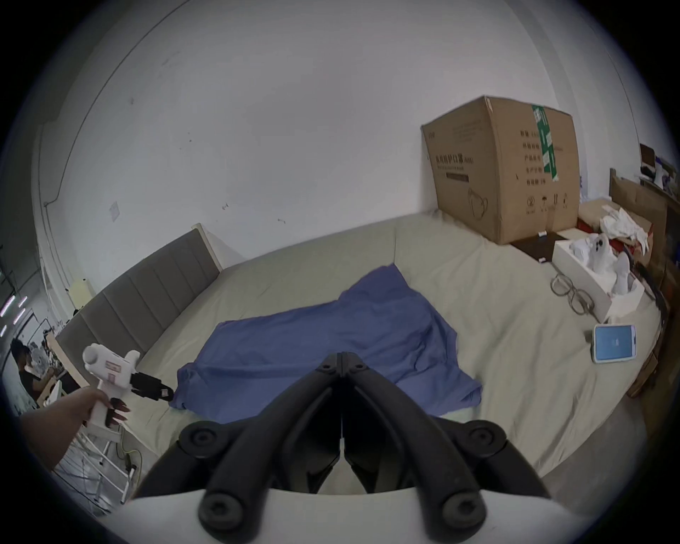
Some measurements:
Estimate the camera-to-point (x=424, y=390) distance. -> 0.264 meters
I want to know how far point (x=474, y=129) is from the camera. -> 0.456 meters
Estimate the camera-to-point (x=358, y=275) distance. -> 0.642 meters
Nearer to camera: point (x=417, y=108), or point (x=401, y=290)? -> Point (x=401, y=290)
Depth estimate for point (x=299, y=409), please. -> 0.061 meters
